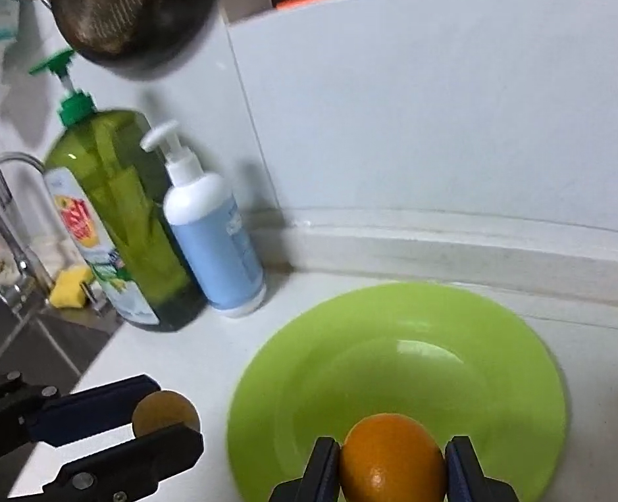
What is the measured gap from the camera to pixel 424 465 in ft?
0.298

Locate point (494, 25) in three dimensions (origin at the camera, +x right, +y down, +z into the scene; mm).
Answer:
(109, -157, 220)

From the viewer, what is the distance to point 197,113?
37.4 cm

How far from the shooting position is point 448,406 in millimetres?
234

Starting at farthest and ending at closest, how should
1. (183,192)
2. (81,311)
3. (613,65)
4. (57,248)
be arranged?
(57,248) > (81,311) > (183,192) > (613,65)

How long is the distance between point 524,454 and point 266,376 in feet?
0.609

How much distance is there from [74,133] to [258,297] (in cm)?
23.5

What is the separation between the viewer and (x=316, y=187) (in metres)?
0.368

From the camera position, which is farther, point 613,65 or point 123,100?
point 123,100

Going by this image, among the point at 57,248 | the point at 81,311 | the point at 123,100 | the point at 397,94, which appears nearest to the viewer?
the point at 397,94

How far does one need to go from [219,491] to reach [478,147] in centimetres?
30.5

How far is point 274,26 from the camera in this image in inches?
11.46

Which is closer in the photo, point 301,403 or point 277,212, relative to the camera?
point 301,403

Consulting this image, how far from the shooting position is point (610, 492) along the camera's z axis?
0.499 feet

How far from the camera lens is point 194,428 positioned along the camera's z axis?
5.36 inches

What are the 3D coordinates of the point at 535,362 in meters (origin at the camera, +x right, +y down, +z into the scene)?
(0.145, 0.069, 0.225)

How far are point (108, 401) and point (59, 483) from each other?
51mm

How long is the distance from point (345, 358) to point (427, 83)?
0.696 feet

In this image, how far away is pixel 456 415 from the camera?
22.6cm

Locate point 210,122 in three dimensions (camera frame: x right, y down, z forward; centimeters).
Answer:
(-9.8, -12.6, 37.5)

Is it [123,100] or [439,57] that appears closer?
[439,57]

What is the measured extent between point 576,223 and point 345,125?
19.8 cm

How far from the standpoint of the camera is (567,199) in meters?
0.260
